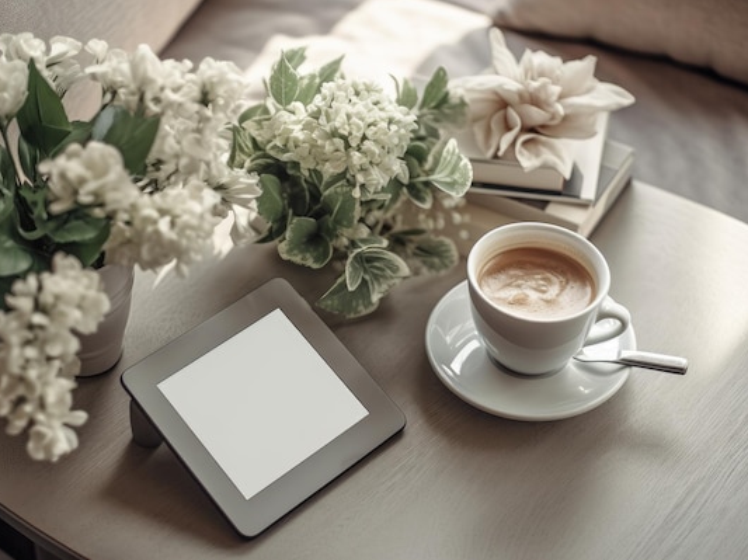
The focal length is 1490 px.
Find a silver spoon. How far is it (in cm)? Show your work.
Location: (640, 361)
Edge pixels: (574, 355), (686, 364)
Span in pixels = sqrt((686 - 574)^2 + (364 - 355)^2) = 112 px
Actual span ≈ 8.1 cm
Distance from the camera = focal length * actual span / span in pixels = 1490 * 8.1 / 112 = 107.8 cm
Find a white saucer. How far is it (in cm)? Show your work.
Location: (507, 386)
Edge pixels: (425, 344), (608, 397)
Span in pixels = sqrt((608 - 425)^2 + (397 - 344)^2) = 191 px
Actual span ≈ 13.9 cm
Distance from the camera = focal length * actual span / span in pixels = 1490 * 13.9 / 191 = 108.4 cm
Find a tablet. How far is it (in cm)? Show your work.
Location: (263, 406)
Edge pixels: (125, 372), (389, 437)
Span in pixels = sqrt((389 - 125)^2 + (437 - 372)^2) = 272 px
Actual span ≈ 19.1 cm
Distance from the camera = focal length * actual span / span in pixels = 1490 * 19.1 / 272 = 104.6 cm
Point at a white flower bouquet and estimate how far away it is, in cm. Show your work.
Location: (354, 176)
Edge pixels: (281, 58), (413, 274)
Span in pixels = sqrt((413 - 281)^2 + (274 - 58)^2) = 253 px
Actual span ≈ 19.0 cm
Distance from the camera = focal length * actual span / span in pixels = 1490 * 19.0 / 253 = 111.9 cm
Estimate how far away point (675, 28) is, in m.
1.38
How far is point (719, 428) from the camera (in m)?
1.07
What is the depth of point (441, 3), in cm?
150.1
